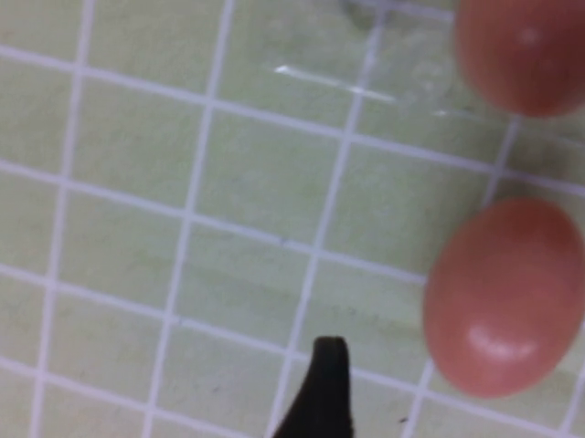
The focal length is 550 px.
- How far is point (x=546, y=212) from where the picture was taken?
- 0.154 metres
- How far is point (x=581, y=351) from where the picture was taken?
- 0.190 metres
- How far is point (x=374, y=32) from where the picture was taken?
- 0.176 metres
- How far is point (x=405, y=119) from where the picture was taken?
- 0.181 metres
- How far is point (x=487, y=183) from where the picture was taken?
- 0.181 metres
- How far is point (x=49, y=281) from where the picture was taken?
- 0.220 metres
- How far is point (x=582, y=117) from me, looking through this camera?
- 0.172 metres
